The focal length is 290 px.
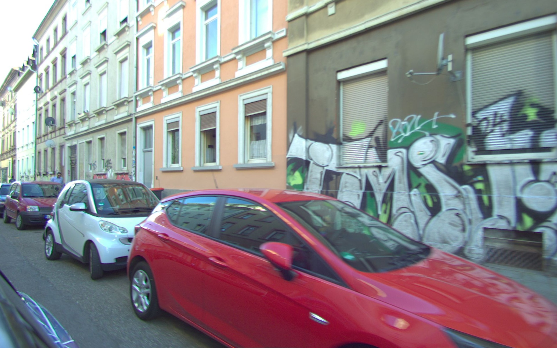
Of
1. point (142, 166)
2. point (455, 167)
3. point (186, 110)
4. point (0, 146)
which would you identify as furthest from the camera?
point (0, 146)

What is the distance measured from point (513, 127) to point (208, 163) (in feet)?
25.9

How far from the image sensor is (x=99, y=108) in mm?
16231

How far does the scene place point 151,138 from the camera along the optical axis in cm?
1237

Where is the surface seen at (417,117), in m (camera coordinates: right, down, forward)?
(2.61, -0.98, 5.28)

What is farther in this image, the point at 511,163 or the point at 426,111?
the point at 426,111

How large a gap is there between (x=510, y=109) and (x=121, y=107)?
48.8 ft

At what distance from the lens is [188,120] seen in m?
10.2

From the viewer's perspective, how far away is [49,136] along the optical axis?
2361 centimetres

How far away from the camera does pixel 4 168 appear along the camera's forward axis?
1581 inches

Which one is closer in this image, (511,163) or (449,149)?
(511,163)

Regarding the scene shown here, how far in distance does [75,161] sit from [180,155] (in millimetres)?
13393

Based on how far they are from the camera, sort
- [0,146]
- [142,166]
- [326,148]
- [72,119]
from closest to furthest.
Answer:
[326,148] → [142,166] → [72,119] → [0,146]

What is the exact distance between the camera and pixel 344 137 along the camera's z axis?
641 cm

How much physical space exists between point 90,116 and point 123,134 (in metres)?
4.54

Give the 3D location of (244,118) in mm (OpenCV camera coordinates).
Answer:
(-862, -1534, 8364)

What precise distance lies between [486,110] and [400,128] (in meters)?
1.32

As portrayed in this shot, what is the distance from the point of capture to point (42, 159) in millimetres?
25077

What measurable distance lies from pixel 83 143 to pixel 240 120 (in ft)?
46.7

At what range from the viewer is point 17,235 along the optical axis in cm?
816

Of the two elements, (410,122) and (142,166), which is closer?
(410,122)

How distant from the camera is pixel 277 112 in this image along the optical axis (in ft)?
24.6

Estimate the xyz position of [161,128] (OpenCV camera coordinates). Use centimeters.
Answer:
(-446, -173, 1147)
